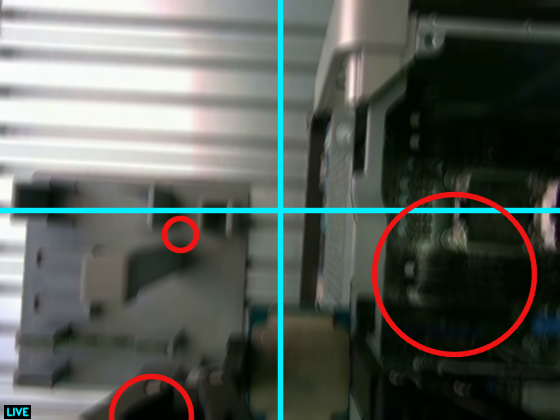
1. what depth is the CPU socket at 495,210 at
Around 32.4 cm.
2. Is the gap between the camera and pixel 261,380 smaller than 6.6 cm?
No.
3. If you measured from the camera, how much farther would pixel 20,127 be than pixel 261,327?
Around 20.2 cm.
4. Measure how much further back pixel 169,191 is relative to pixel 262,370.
Around 19.0 cm.
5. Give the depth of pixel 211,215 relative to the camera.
Around 33.0 cm.
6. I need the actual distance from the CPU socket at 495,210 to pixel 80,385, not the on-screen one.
Around 43.4 cm.
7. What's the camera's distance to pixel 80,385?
Around 33.7 cm.
